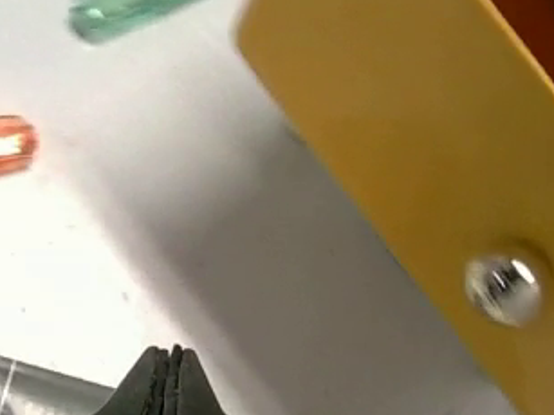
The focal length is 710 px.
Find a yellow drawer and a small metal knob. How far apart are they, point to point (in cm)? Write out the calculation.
Yellow drawer: at (388, 56), depth ~ 18.7 cm
Small metal knob: at (500, 282), depth ~ 18.8 cm
Offset in the image plane ~ 6.7 cm
Depth offset = 18.8 - 18.7 = 0.1 cm
Total distance = sqrt(offset in the image plane**2 + depth offset**2) = sqrt(6.7**2 + 0.1**2) = 6.7 cm
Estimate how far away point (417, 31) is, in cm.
17.7
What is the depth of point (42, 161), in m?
0.302
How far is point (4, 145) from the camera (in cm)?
28.8
